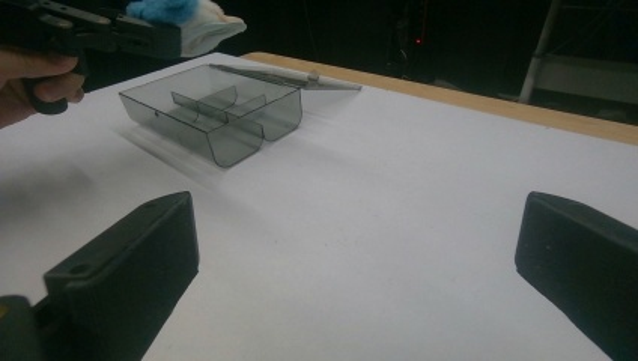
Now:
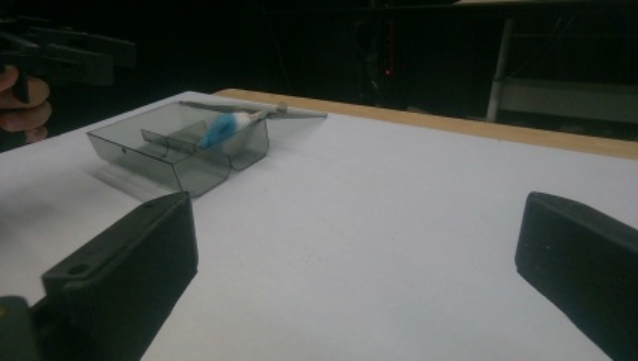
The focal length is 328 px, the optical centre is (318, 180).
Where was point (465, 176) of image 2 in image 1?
[509, 165]
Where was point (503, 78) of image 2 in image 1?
[543, 55]
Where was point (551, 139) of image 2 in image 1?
[604, 129]
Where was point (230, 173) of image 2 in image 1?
[263, 144]
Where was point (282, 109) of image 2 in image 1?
[313, 77]
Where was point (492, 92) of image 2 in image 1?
[530, 69]
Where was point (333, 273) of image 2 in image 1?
[369, 257]
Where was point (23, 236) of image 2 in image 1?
[61, 195]
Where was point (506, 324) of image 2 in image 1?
[551, 328]
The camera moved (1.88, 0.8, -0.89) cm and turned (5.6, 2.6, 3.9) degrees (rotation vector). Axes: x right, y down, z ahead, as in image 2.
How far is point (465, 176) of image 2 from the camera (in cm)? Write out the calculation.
In image 1: (509, 165)
Lens distortion: small
Corrected for the turn = (509, 165) rotated by (-5.6, -2.6, -3.9) degrees = (489, 185)
Disparity in x = 489 - 465 = 24 px
Pixels from centre = 489 - 318 = 171 px
Depth = (focal length · move right - pixels from centre · move ahead) / disparity = (328 · 1.88 - 171 · (-0.89)) / 24 = (616.64 - (-152.19)) / 24 = 768.83 / 24 = 32.0 cm
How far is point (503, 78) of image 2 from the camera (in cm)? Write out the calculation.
In image 1: (543, 55)
Lens distortion: small
Corrected for the turn = (543, 55) rotated by (-5.6, -2.6, -3.9) degrees = (508, 80)
Disparity in x = 508 - 503 = 5 px, too small to triangulate
Depth by eye ≈ 151.0 cm
